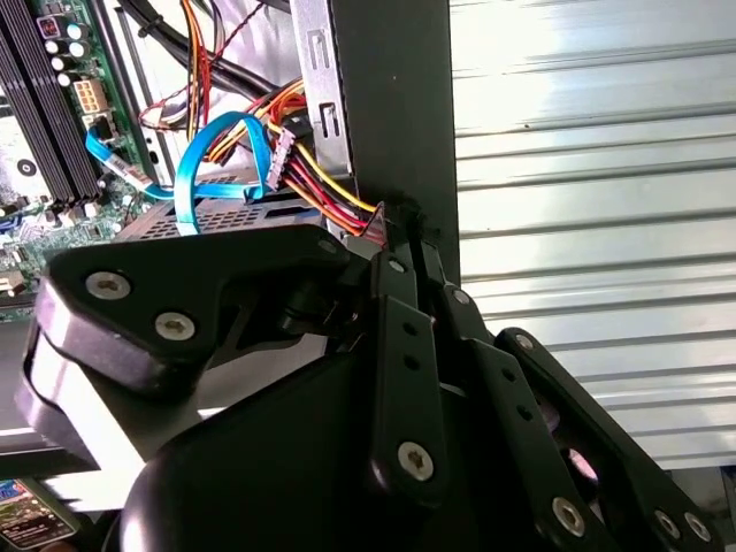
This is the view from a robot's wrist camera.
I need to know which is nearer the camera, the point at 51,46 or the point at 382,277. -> the point at 382,277
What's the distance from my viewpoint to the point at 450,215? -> 174 millimeters
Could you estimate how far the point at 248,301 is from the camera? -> 97 millimeters
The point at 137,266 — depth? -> 78 millimeters
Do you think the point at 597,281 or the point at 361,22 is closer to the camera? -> the point at 361,22
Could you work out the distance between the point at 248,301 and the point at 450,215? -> 100 millimeters
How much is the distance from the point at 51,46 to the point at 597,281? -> 441 millimeters
